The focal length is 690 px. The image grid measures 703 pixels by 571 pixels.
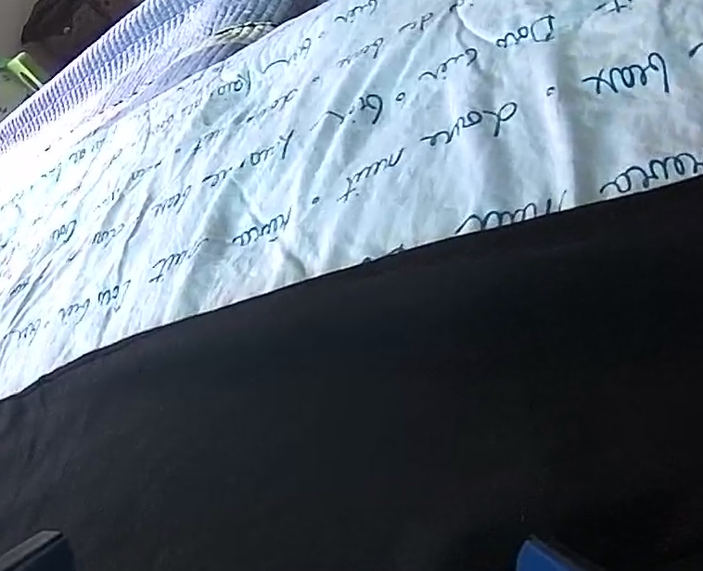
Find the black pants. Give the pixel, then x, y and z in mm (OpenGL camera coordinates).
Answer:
(478,416), at (34, -34, -179)

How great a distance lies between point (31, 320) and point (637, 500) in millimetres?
437

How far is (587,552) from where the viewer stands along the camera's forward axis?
13.8 cm

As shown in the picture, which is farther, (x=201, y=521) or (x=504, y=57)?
(x=504, y=57)

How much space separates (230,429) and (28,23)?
10.204 feet

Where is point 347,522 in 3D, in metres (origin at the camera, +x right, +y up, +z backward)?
(-0.001, -0.065, -0.182)

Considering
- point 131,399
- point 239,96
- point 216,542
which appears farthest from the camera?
point 239,96

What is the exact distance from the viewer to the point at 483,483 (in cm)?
16.5

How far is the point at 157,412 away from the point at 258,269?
7.7 centimetres

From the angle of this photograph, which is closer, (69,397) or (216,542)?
(216,542)

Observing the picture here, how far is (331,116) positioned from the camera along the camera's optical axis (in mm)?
356

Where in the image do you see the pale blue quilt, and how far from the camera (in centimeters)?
(385, 92), 34.0 centimeters

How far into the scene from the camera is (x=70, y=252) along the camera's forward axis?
49.4cm

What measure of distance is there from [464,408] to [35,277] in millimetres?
441

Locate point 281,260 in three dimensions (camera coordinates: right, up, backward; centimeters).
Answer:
(-3.0, 1.1, -29.7)

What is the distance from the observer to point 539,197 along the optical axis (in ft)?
0.735

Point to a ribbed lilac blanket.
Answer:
(198, 27)

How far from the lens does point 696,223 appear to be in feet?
0.575

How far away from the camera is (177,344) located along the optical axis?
0.294 metres

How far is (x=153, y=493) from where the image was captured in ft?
0.792
